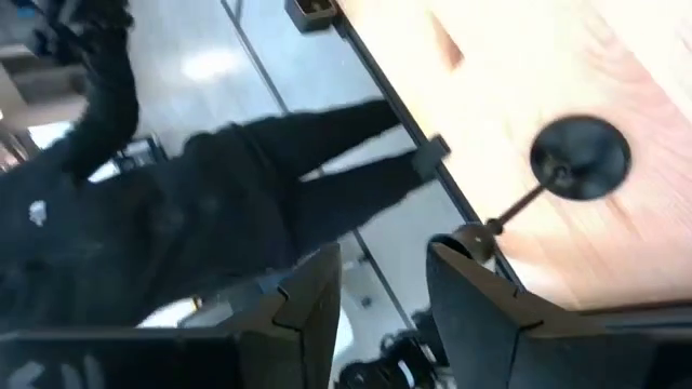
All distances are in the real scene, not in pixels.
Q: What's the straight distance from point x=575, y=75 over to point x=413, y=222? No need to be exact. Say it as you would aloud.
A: One hundred forty-eight centimetres
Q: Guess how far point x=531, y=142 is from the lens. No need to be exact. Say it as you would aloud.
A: Thirty-one centimetres
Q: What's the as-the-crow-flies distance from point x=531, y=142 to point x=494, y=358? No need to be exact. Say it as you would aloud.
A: Twenty-nine centimetres
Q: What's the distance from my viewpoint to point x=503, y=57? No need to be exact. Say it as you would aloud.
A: Thirty centimetres
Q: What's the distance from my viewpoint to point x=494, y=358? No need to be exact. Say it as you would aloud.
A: Seven centimetres
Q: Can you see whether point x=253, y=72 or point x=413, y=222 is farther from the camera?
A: Point x=253, y=72
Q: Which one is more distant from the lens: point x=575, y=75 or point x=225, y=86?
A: Point x=225, y=86
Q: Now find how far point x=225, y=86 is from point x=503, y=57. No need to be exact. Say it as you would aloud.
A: Two hundred seventy-five centimetres
